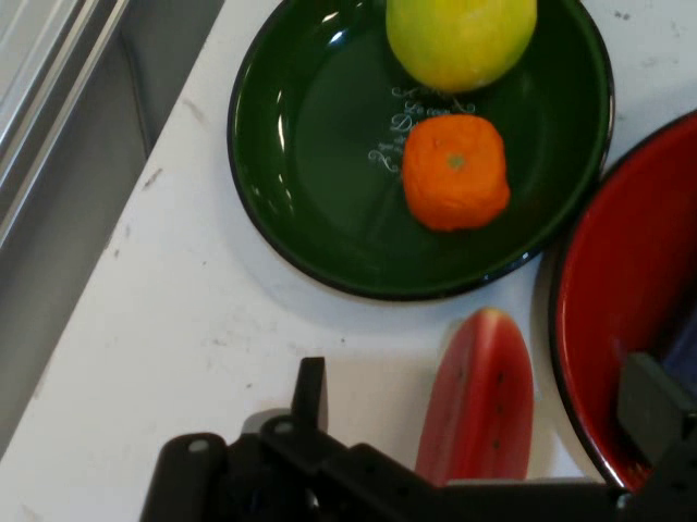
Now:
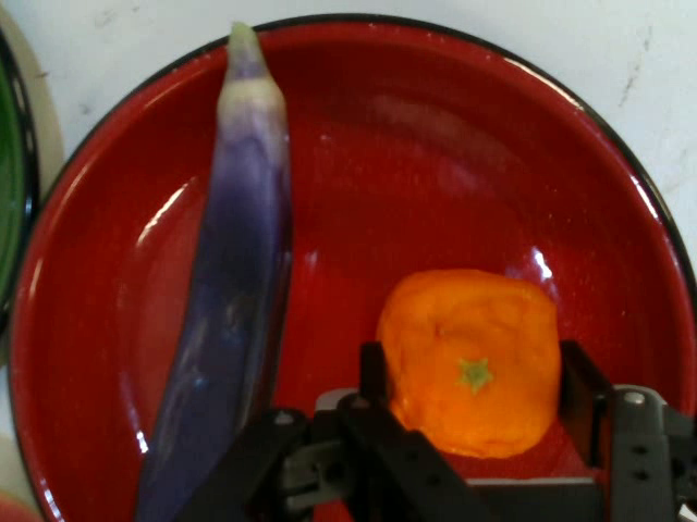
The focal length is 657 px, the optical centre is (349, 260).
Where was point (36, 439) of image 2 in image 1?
[566, 317]
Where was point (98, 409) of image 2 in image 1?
[593, 317]
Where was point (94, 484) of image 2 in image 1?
[584, 368]
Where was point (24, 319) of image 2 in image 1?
[586, 231]
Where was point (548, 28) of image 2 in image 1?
out of view
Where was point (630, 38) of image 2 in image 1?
out of view
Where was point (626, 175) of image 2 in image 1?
out of view
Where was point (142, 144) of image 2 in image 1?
out of view
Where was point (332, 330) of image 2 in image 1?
out of view
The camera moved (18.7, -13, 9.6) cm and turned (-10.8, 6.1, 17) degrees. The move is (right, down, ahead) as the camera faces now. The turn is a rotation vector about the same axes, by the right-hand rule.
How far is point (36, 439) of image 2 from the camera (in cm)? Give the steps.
Same point in image 1: (566, 317)
Lens distortion: small
With the camera's turn undone = (566, 317) rotated by (10.8, -6.1, -17) degrees = (482, 140)
Shift in x = 482 − 36 = 446 px
Pixels from centre = 482 − 349 = 133 px
Depth = (focal length × move right − pixels from centre × move ahead) / shift = (657 × 18.7 − 133 × 9.6) / 446 = (12285.9 − 1276.8) / 446 = 11009.1 / 446 = 24.7 cm
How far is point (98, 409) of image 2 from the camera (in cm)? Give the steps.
Same point in image 1: (593, 317)
Lens distortion: small
With the camera's turn undone = (593, 317) rotated by (10.8, -6.1, -17) degrees = (507, 132)
Shift in x = 507 − 98 = 409 px
Pixels from centre = 507 − 349 = 158 px
Depth = (focal length × move right − pixels from centre × move ahead) / shift = (657 × 18.7 − 158 × 9.6) / 409 = (12285.9 − 1516.8) / 409 = 10769.1 / 409 = 26.3 cm
